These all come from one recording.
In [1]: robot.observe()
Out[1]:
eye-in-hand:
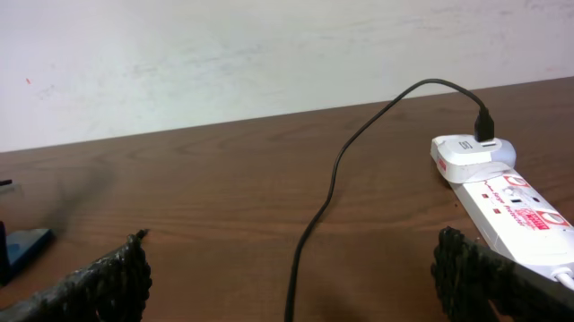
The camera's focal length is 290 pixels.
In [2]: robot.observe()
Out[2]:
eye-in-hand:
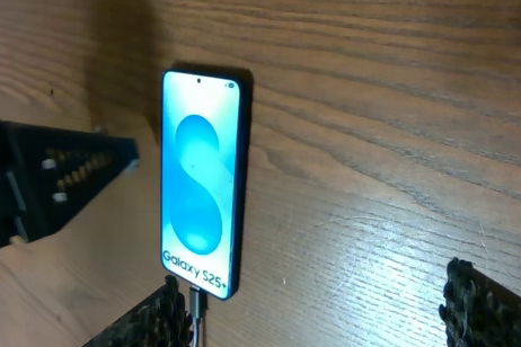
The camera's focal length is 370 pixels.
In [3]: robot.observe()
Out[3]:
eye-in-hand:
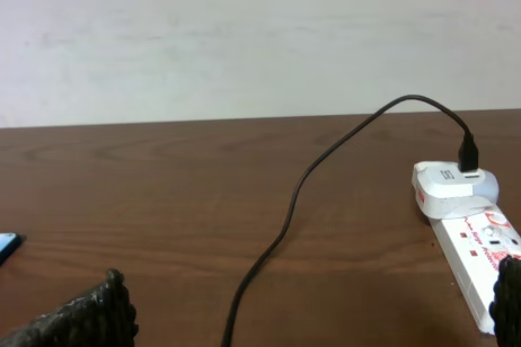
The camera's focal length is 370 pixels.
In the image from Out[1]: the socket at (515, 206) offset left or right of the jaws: right: 0.22 m
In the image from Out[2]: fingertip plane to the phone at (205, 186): 0.16 m
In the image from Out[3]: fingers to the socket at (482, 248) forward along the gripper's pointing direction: 0.18 m
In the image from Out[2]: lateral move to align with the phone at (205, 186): left: 0.07 m
